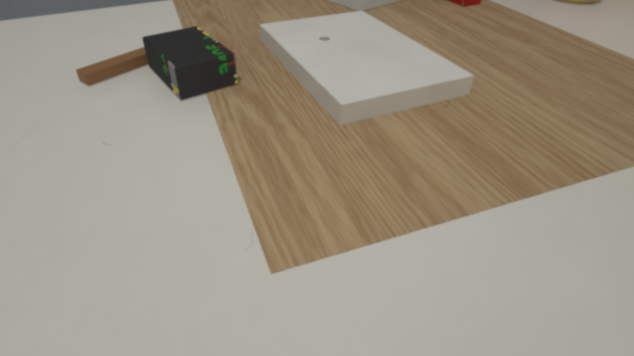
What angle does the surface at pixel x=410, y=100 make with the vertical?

0 degrees

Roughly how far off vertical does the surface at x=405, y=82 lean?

90 degrees

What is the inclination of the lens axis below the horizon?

40 degrees

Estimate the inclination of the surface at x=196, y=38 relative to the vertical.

90 degrees

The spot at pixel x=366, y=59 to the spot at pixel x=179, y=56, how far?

0.106 meters

